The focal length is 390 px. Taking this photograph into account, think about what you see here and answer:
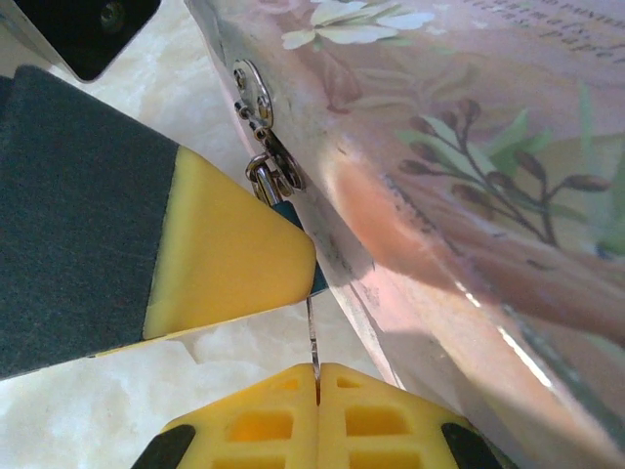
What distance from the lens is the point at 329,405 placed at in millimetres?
70

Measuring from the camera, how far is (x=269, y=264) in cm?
8.0

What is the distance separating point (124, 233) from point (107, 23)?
0.282 ft

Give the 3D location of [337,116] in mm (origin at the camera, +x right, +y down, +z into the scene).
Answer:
(4, -22, 70)

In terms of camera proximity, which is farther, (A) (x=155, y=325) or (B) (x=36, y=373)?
(B) (x=36, y=373)

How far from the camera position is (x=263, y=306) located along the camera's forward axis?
0.079 metres

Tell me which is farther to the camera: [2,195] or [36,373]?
[36,373]

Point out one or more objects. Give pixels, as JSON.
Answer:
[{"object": "pink floral box", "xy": [469, 186]}, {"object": "key", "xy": [312, 337]}]

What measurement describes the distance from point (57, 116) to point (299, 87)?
0.044 m

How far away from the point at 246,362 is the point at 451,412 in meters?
0.122

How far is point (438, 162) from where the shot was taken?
0.062 m

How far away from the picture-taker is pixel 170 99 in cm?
32.5

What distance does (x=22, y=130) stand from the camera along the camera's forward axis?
6.4cm

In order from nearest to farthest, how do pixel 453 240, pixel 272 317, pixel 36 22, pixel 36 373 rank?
pixel 453 240 < pixel 36 22 < pixel 272 317 < pixel 36 373

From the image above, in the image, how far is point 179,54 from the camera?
367 millimetres

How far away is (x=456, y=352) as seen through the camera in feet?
0.187

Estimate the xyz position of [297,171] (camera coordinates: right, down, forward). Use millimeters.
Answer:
(-4, -17, 98)

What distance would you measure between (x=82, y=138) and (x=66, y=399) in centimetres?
18.3
